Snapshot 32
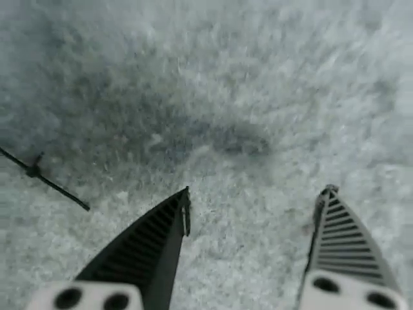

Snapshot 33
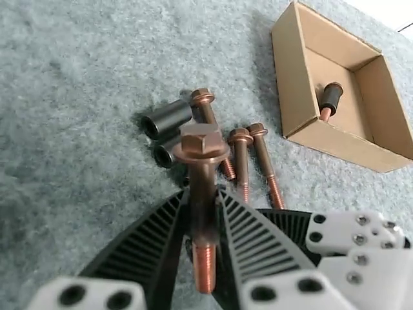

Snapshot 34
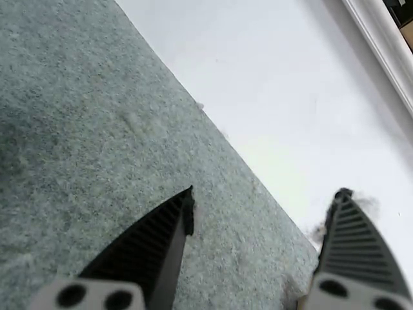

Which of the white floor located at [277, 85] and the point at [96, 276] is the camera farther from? The white floor located at [277, 85]
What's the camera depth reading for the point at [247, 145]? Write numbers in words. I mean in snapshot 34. Forty-seven centimetres
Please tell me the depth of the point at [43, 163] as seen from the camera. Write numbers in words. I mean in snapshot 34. Twenty-one centimetres
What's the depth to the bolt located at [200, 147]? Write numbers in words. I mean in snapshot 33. Ten centimetres
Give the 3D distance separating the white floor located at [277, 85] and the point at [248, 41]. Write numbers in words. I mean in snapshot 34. Seven centimetres
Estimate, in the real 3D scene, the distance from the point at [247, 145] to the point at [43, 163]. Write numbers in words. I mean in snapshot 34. Thirty-two centimetres
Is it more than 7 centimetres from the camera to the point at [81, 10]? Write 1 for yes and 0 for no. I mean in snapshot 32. 1
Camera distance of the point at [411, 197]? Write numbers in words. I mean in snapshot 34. Forty-five centimetres
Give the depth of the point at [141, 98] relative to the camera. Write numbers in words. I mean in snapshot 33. Twenty-one centimetres
